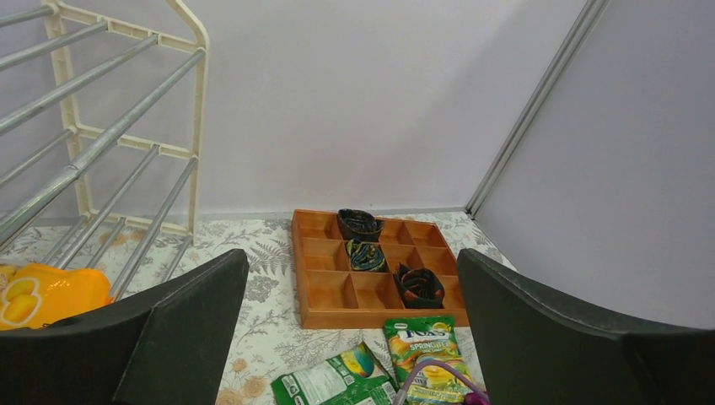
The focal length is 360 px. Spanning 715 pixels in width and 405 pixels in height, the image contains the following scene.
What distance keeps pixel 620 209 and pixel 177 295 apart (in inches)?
35.84

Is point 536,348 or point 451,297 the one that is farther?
point 451,297

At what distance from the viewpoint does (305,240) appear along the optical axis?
2.317 ft

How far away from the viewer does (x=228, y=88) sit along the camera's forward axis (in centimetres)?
61.3

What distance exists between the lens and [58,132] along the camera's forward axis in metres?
0.550

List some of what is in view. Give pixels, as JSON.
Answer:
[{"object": "shelf", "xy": [126, 135]}]

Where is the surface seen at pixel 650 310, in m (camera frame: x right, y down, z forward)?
(0.590, 0.212, 0.727)

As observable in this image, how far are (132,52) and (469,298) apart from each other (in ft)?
1.474

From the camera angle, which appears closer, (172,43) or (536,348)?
(536,348)

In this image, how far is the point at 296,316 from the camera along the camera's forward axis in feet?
1.994

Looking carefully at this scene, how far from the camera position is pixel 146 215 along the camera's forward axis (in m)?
0.684

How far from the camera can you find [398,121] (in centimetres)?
80.5

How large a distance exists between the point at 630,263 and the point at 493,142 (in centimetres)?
42.4

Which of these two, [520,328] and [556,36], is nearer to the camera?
[520,328]

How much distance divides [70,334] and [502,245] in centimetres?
108.7

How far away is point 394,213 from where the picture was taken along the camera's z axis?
3.162 ft

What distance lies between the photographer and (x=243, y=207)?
2.557 ft

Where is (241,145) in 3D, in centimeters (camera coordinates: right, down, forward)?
(-22.4, -11.6, 68.8)
